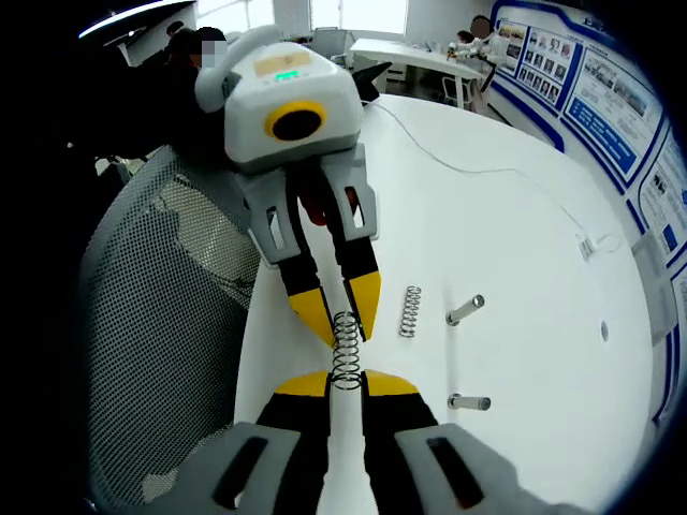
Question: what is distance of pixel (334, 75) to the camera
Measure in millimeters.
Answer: 67 millimeters

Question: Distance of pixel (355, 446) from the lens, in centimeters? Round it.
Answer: 16 centimeters

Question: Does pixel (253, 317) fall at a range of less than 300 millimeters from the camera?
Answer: yes

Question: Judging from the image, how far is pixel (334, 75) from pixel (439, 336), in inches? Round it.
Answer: 9 inches

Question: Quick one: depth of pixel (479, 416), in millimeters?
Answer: 169 millimeters

